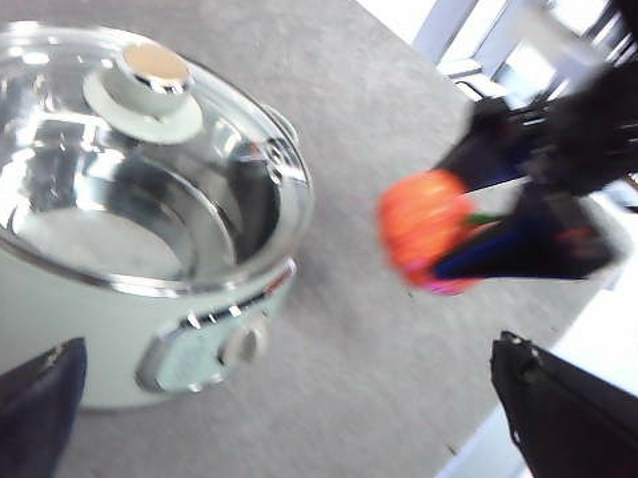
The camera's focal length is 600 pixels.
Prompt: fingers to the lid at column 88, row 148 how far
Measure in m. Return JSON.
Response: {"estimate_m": 0.373}

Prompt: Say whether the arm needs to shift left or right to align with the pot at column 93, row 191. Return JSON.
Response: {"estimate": "left"}

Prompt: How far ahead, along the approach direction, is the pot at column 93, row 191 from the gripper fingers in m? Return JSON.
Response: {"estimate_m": 0.354}

